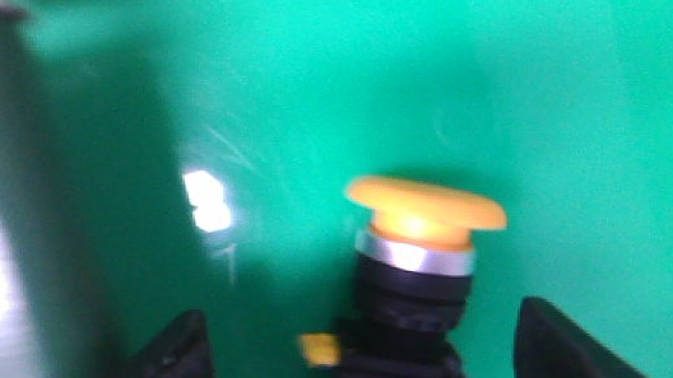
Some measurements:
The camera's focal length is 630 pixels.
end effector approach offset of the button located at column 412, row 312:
2.6 cm
